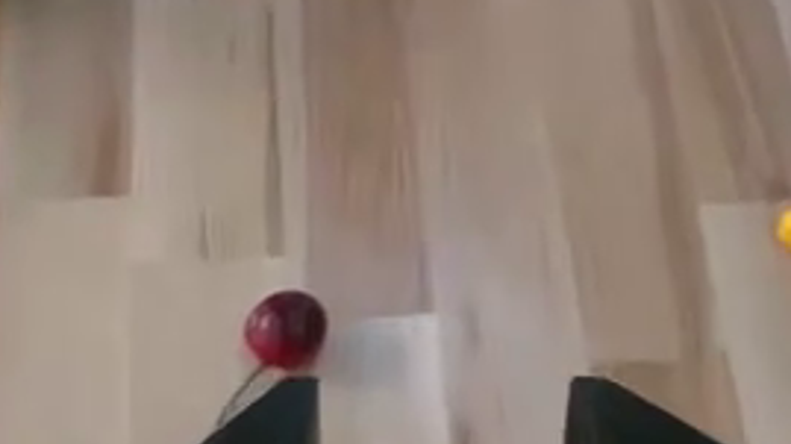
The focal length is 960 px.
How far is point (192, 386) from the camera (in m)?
0.277
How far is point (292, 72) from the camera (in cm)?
31.6
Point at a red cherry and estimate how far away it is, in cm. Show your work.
Location: (286, 327)
Edge pixels: (245, 330), (324, 330)
Span in pixels = 324 - 245 = 79 px
Real span: about 2.2 cm
Depth = focal length * real span / span in pixels = 960 * 2.2 / 79 = 26.7 cm
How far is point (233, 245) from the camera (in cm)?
29.3
